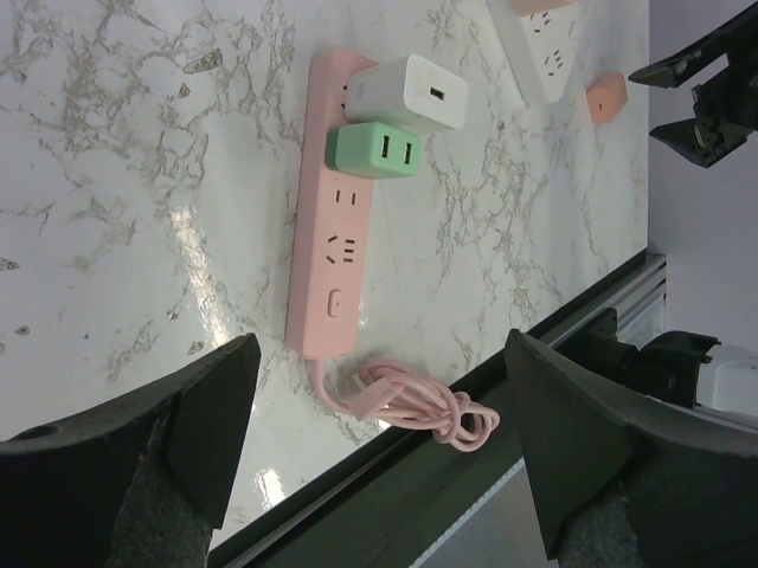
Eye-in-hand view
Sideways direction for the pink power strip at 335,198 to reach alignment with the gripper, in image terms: right.
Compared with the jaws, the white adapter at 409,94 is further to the right in the image.
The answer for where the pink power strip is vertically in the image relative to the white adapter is down.
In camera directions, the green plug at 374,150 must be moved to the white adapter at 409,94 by 2 cm right, 3 cm up and 0 cm back.
